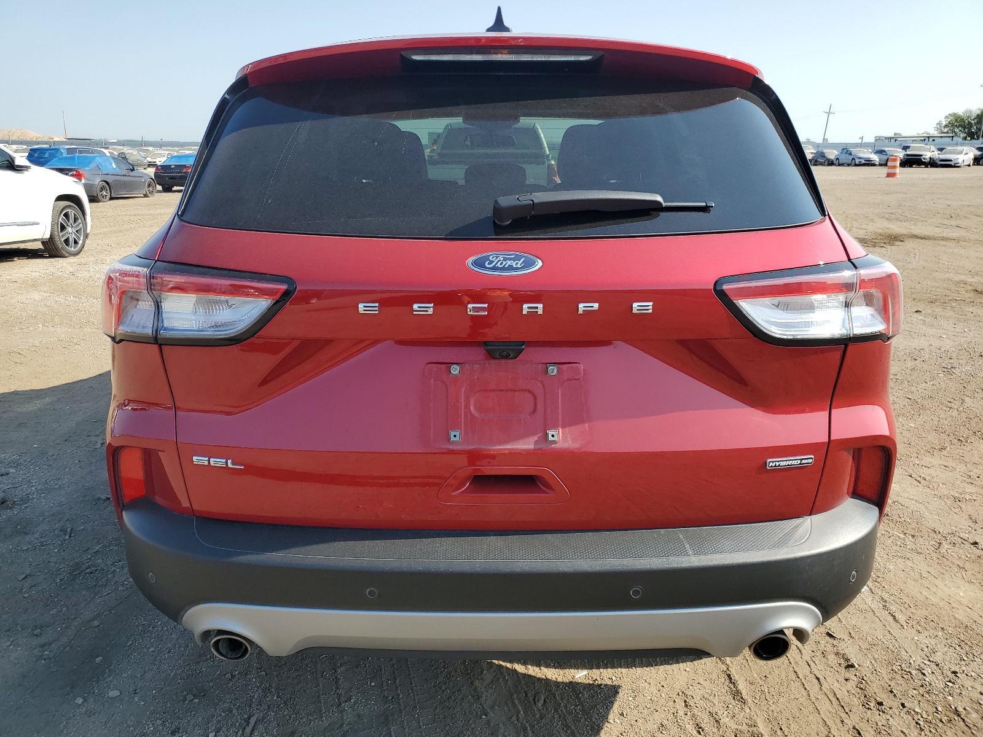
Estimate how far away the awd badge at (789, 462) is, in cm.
140.5
